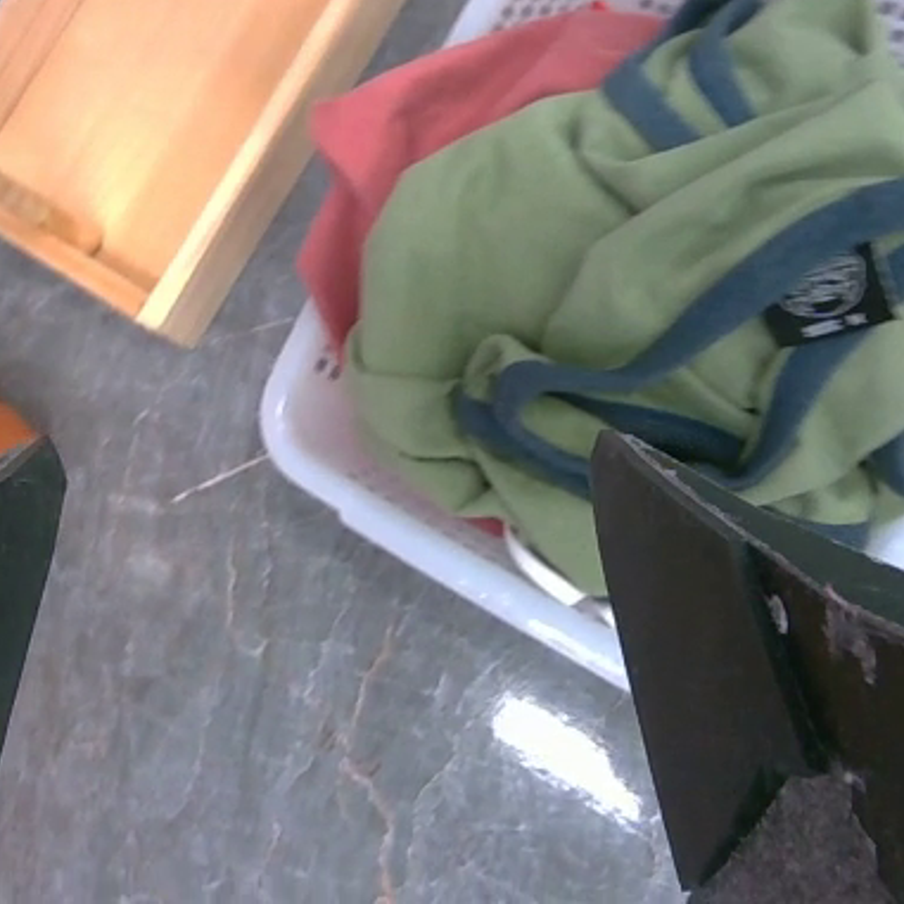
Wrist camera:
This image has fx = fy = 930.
[request] Which direction on screen, down or up, brings the black label to the red garment seen at (454,91)?
[reply] up
[request] which way must the black label travel sideways to end up centred in the photo?
[reply] left
[request] Quick one: left or right to back the gripper off from the red garment seen at (454,91)?
[reply] left
[request] After a forward step of 20 centimetres, would the gripper's fingertips sit short of the black label? Reply YES or NO.
[reply] NO
